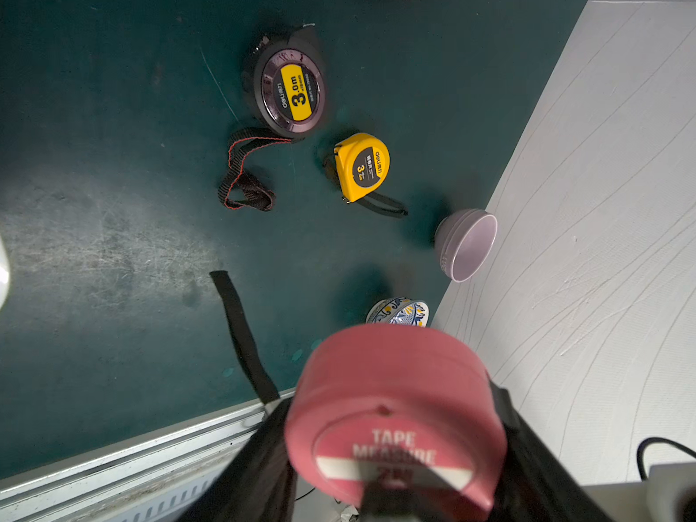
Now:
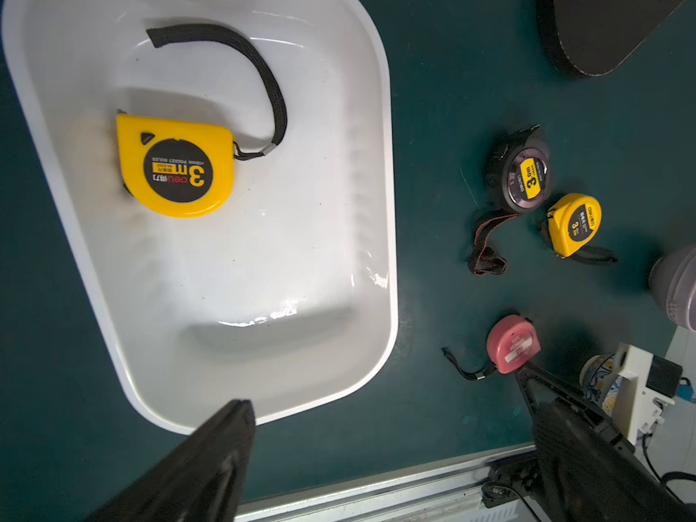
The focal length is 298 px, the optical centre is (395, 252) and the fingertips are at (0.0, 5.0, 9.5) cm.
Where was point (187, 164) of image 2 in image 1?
out of view
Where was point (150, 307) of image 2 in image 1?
out of view
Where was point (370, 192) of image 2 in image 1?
out of view
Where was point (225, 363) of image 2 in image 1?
out of view
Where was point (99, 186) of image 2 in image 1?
out of view
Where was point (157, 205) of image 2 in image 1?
out of view
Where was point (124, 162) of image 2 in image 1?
out of view
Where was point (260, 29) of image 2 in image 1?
out of view
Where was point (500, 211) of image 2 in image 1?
[265, 130]
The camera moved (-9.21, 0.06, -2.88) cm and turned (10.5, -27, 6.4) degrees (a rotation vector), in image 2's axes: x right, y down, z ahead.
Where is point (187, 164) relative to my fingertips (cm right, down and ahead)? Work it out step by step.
Same point in image 1: out of view, so can't triangulate
Depth ≈ 17.8 cm
Right of the camera ≈ -12.5 cm
Down from the camera ≈ -5.0 cm
From the fingertips = (right, down, depth) - fingertips = (-12.5, -5.0, 17.8) - (0.0, 5.0, 9.5) = (-12.5, -10.0, 8.3) cm
Would closing now pinch that exact spot? no
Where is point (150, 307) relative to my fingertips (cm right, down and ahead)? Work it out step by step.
Same point in image 1: out of view, so can't triangulate
Depth ≈ 19.3 cm
Right of the camera ≈ -16.0 cm
Down from the camera ≈ 3.3 cm
From the fingertips = (right, down, depth) - fingertips = (-16.0, 3.3, 19.3) - (0.0, 5.0, 9.5) = (-16.0, -1.7, 9.8) cm
Would closing now pinch that exact spot? no
